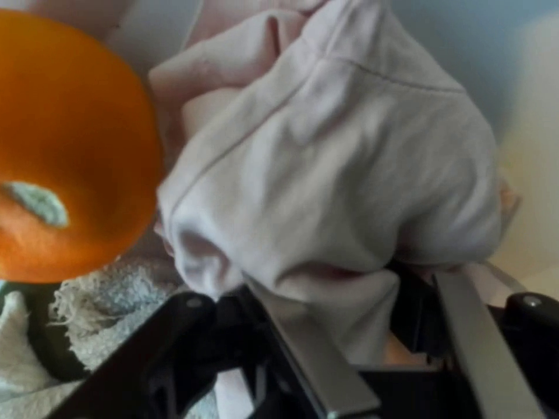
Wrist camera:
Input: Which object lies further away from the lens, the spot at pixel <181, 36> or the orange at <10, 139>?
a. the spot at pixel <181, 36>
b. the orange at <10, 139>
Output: a
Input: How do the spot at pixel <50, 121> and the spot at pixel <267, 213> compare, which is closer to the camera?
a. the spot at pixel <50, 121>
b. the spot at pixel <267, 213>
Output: a
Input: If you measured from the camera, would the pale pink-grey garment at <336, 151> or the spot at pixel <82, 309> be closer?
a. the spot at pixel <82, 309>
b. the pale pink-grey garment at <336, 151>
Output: b
